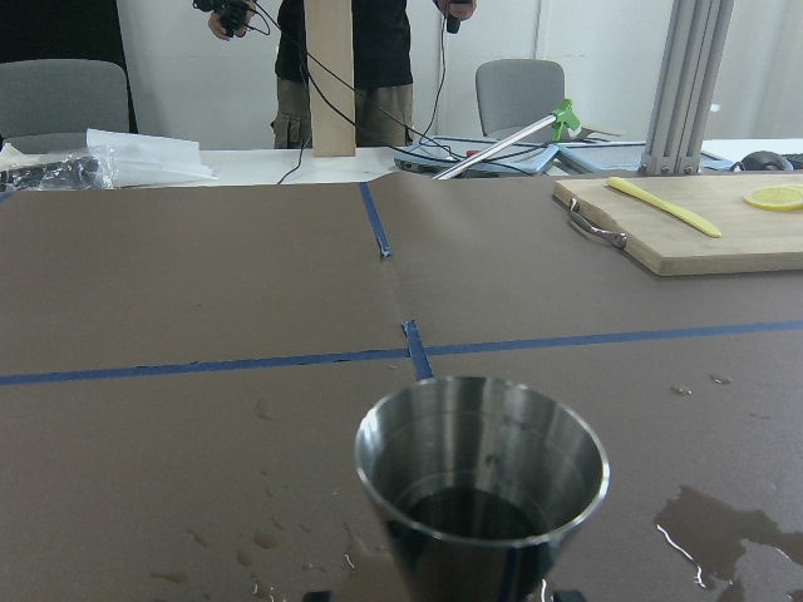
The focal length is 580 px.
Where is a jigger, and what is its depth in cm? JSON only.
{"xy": [481, 470], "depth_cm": 19.3}
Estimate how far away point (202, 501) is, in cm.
25.6
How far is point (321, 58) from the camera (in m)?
1.191
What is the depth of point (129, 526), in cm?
24.4
